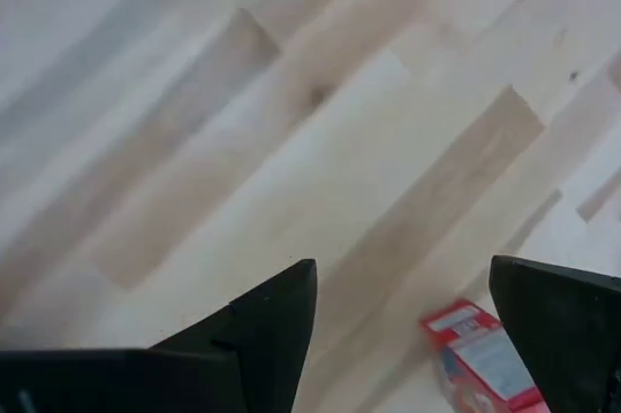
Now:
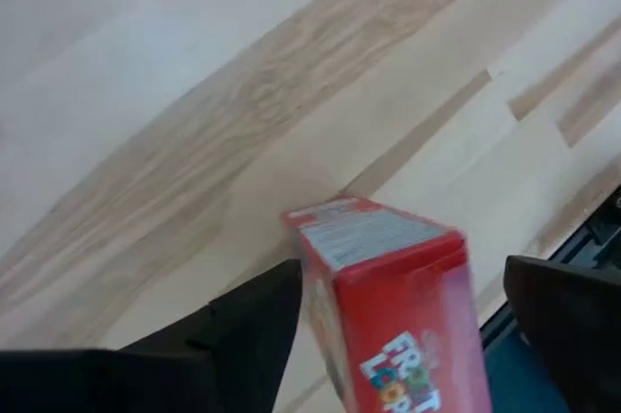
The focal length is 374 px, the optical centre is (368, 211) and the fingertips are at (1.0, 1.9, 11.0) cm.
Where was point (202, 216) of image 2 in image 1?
[367, 331]
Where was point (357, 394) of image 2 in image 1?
out of view
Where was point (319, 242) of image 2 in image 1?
[479, 367]
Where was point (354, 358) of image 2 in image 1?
out of view
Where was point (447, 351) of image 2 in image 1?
out of view
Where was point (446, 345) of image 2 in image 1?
out of view
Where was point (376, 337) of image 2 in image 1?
out of view
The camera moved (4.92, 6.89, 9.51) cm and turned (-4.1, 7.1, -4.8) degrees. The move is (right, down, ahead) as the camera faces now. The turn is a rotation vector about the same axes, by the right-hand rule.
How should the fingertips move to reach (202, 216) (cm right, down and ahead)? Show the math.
Same point in image 1: (367, 331)
Lens distortion: small
Corrected for the turn = (367, 331) rotated by (4.1, -7.1, 4.8) degrees = (312, 301)
Parallax in x = 312 − 202 = 110 px
Pixels from centre = 312 − 368 = -56 px
Depth = (focal length × move right − pixels from centre × move ahead) / parallax = (374 × 4.92 − (-56) × 9.51) / 110 = (1840.08 − (-532.56)) / 110 = 2372.64 / 110 = 21.6 cm
Right of the camera = (x − centre x) × depth / focal length = (202 − 368) × 21.6 / 374 = -9.6 cm
Down from the camera = (y − centre y) × depth / focal length = (216 − 211) × 21.6 / 374 = 0.3 cm
From the fingertips = (right, down, depth) − fingertips = (-9.6, 0.3, 21.6) − (1.0, 1.9, 11.0) = (-10.6, -1.6, 10.6) cm
If I closed now, would that point be between the fingertips? no
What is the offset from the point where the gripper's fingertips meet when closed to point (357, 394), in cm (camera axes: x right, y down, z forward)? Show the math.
Same point in image 1: out of view, so can't triangulate
Estimated depth ≈ 11.9 cm
Right of the camera = (x − centre x) × depth / focal length = (357 − 368) × 11.9 / 374 = -0.4 cm
Down from the camera = (y − centre y) × depth / focal length = (394 − 211) × 11.9 / 374 = 5.8 cm
From the fingertips = (right, down, depth) − fingertips = (-0.4, 5.8, 11.9) − (1.0, 1.9, 11.0) = (-1.4, 3.9, 0.9) cm
If I closed now, would that point be between the fingertips? no
